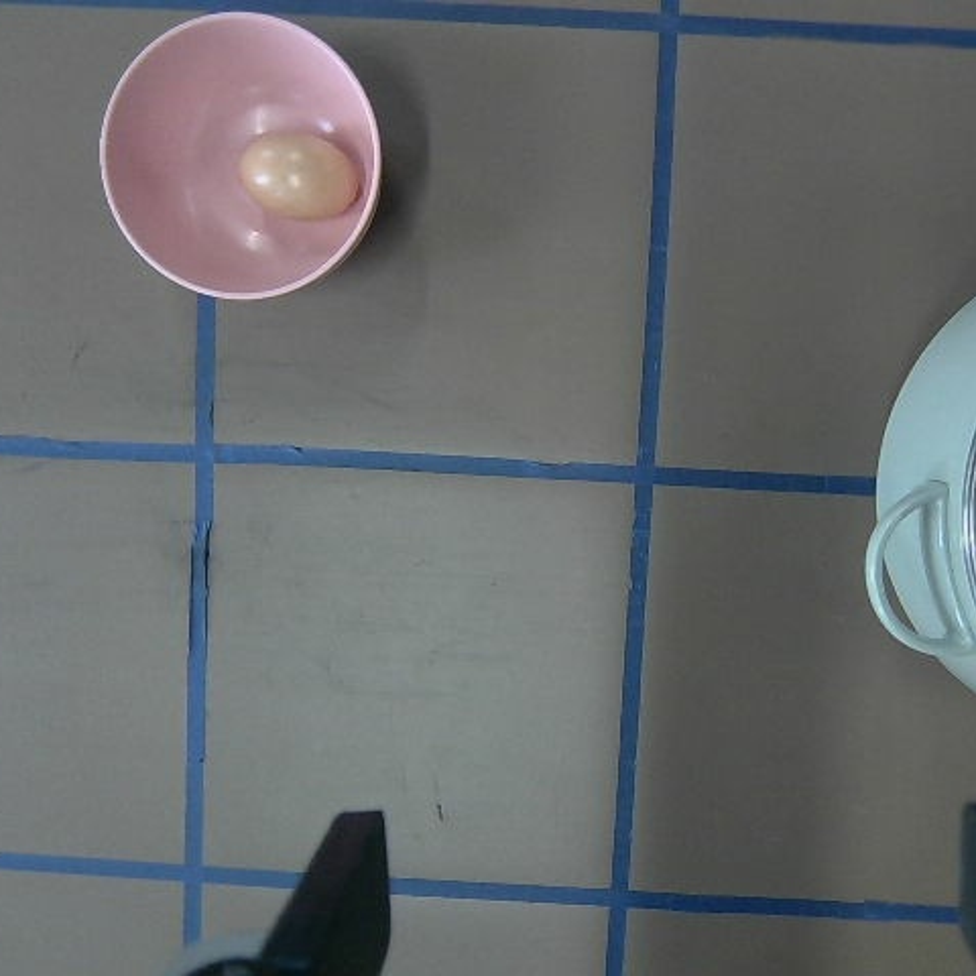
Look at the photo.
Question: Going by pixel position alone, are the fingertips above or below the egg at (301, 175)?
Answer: Below

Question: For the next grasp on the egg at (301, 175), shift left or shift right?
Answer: Left

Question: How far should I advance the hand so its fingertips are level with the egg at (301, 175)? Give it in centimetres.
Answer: About 32.3 centimetres

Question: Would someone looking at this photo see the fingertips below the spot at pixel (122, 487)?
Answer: Yes

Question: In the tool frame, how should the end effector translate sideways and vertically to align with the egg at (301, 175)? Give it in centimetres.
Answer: 15.6 centimetres to the left / 18.0 centimetres up

